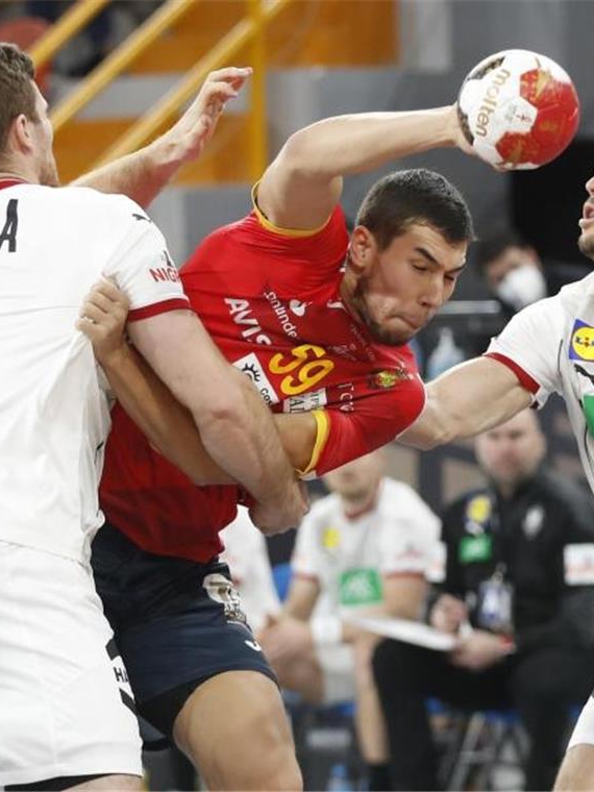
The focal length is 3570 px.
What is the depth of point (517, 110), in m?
8.555
